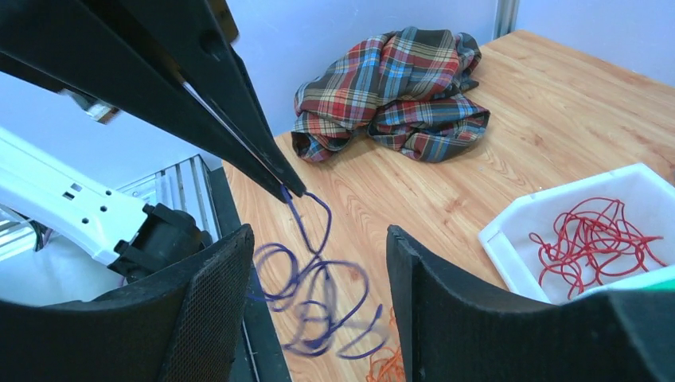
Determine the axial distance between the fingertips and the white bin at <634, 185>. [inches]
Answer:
Around 6.3 inches forward.
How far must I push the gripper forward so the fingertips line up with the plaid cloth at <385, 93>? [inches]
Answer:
The plaid cloth: 14.6 inches.
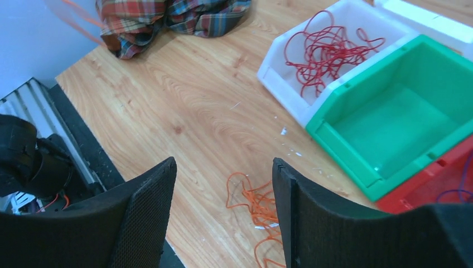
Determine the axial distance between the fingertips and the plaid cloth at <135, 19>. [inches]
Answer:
Around 14.7 inches forward.
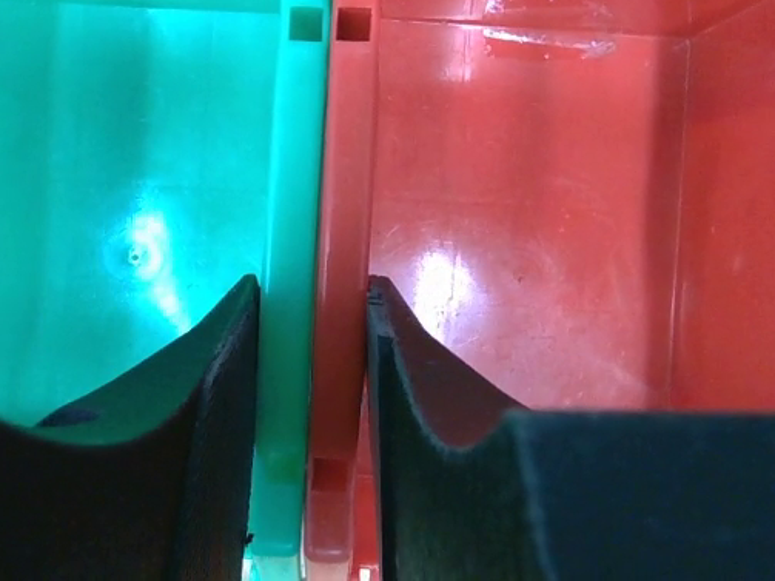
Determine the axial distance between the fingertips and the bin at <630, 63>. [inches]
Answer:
Around 3.3 inches forward.
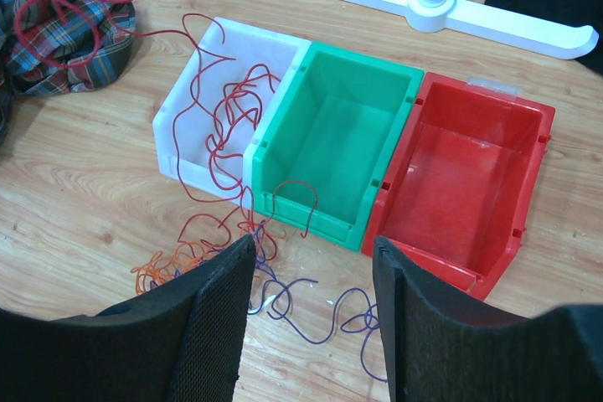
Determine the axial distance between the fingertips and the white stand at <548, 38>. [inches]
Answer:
Around 12.5 inches forward.
